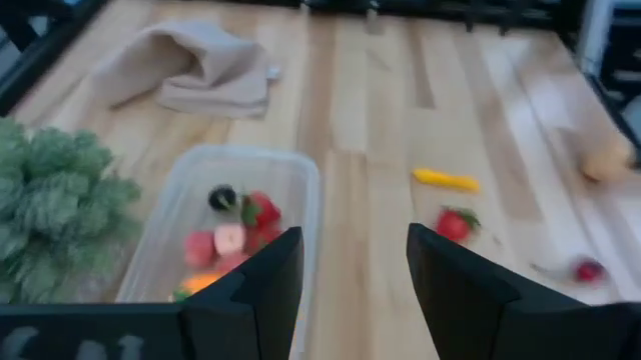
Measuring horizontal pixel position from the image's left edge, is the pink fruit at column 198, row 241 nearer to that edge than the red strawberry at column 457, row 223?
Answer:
yes
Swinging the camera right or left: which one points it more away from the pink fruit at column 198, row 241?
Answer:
right
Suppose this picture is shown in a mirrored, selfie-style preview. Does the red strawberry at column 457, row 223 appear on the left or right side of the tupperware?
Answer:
left
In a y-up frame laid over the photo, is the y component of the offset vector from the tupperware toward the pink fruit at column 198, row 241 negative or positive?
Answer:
negative
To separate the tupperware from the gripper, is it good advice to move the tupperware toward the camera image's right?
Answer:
no
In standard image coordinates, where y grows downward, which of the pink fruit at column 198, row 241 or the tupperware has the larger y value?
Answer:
the pink fruit
